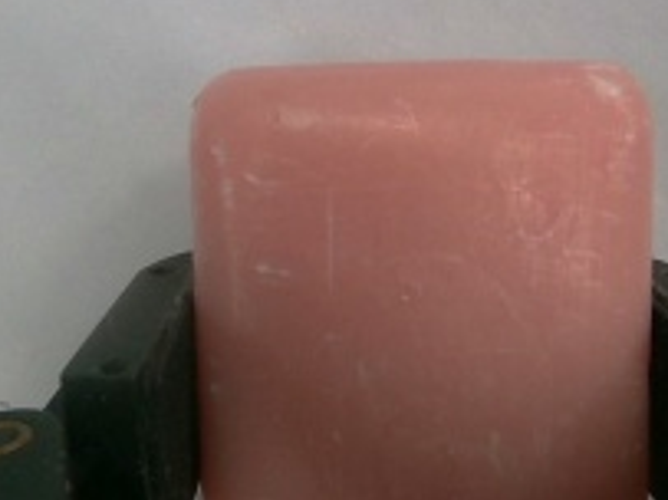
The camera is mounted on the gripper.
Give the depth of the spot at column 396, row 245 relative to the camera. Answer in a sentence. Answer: From the lens, the spot at column 396, row 245 is about 6.8 centimetres away.
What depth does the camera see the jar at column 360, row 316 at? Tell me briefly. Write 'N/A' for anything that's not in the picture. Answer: N/A
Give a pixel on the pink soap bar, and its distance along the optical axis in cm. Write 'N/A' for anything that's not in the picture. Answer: column 422, row 353, 6.9 centimetres
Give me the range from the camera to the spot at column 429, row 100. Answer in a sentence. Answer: By my estimate, the spot at column 429, row 100 is 6.8 centimetres from the camera.
